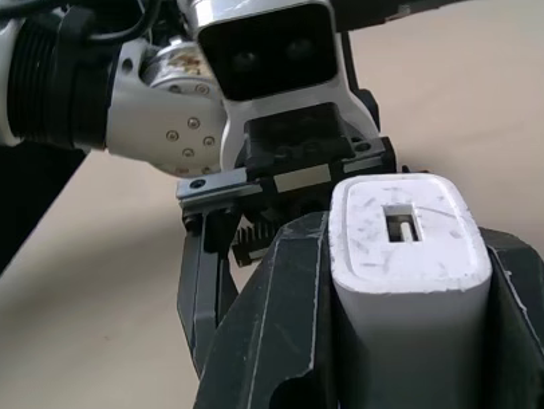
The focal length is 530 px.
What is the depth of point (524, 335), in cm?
6.3
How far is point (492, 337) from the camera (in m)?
0.072
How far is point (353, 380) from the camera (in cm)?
7.3
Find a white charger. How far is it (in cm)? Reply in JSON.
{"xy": [408, 251], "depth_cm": 7.3}
